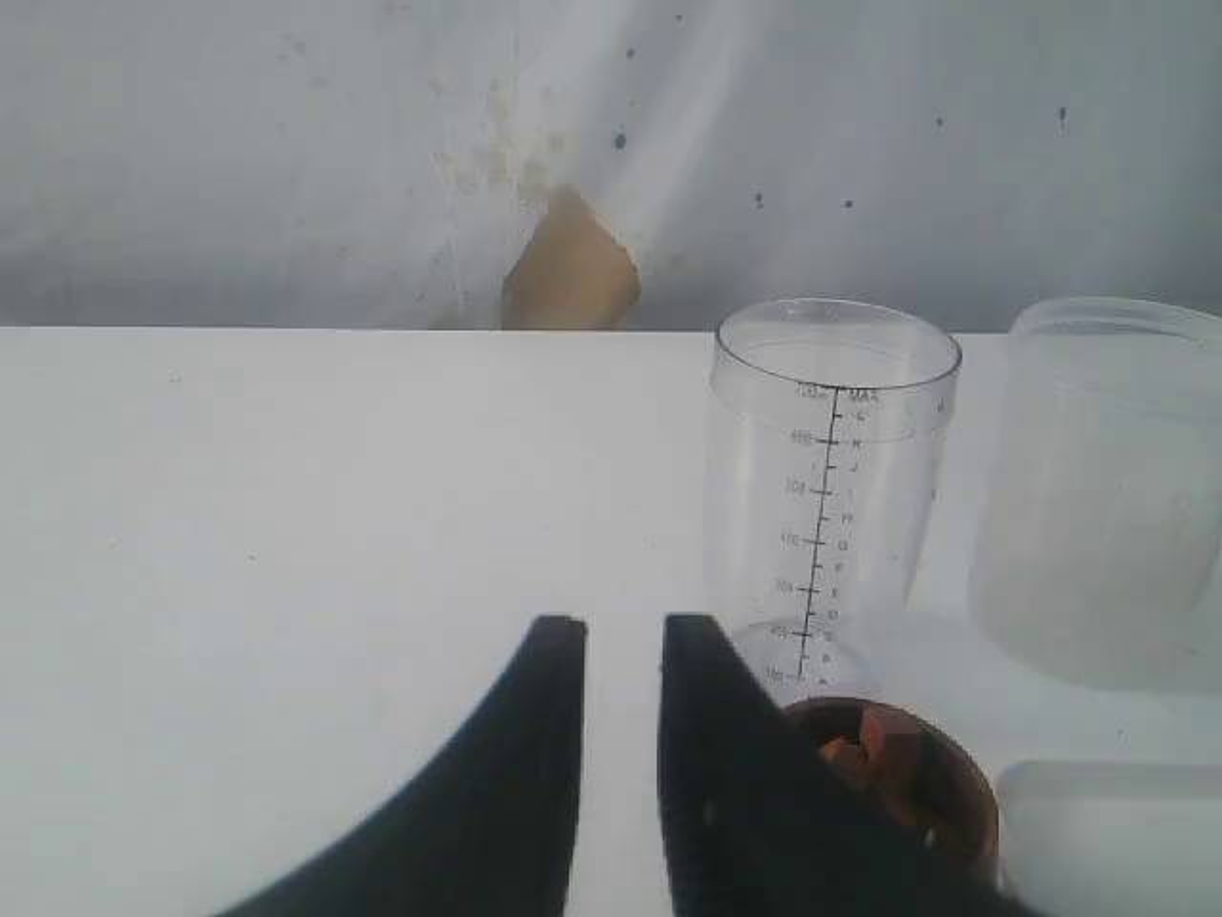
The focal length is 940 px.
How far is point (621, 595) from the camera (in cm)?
44.4
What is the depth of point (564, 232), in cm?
74.8
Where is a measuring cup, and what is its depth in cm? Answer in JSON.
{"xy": [833, 392], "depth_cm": 29.6}
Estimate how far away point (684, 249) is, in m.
0.757
